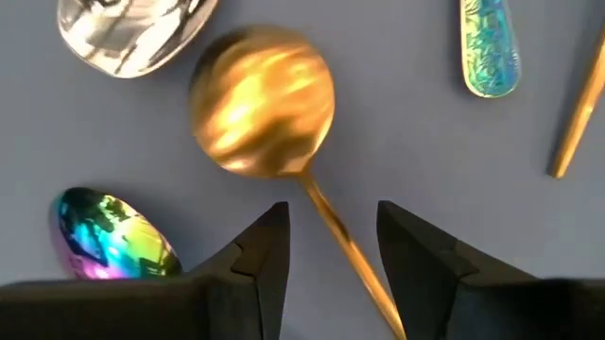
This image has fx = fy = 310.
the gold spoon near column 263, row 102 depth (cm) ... 9.3
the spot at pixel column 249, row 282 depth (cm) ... 5.7
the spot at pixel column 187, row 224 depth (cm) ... 12.2
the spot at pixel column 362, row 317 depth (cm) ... 13.0
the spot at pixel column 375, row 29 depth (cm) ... 11.1
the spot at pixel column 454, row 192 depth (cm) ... 12.2
